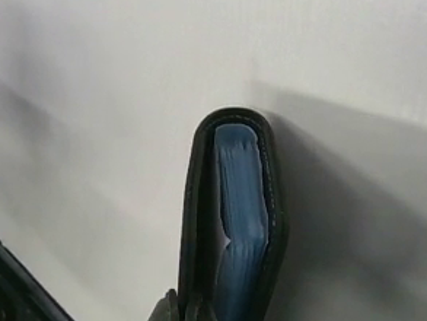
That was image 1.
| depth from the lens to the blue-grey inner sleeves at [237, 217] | 145 millimeters |
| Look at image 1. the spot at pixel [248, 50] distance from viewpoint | 200 millimeters |
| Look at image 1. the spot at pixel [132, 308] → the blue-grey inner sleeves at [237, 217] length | 164 millimeters |
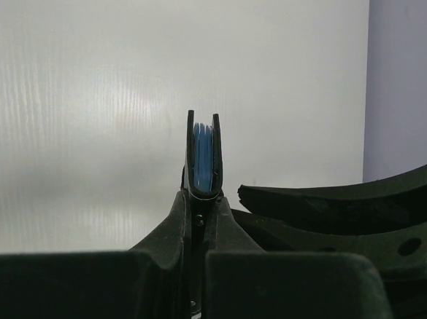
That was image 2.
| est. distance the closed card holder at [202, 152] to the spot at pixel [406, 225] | 97 millimeters |
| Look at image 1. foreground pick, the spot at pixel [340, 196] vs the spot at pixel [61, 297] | the spot at pixel [340, 196] |
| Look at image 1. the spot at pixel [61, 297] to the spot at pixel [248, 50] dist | 227 millimeters |
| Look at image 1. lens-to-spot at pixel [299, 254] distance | 193 millimeters |
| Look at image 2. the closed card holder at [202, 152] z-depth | 141 millimeters |
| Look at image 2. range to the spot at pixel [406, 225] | 121 millimeters |
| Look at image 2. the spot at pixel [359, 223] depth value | 137 millimeters |
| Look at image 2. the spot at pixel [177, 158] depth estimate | 376 millimeters |
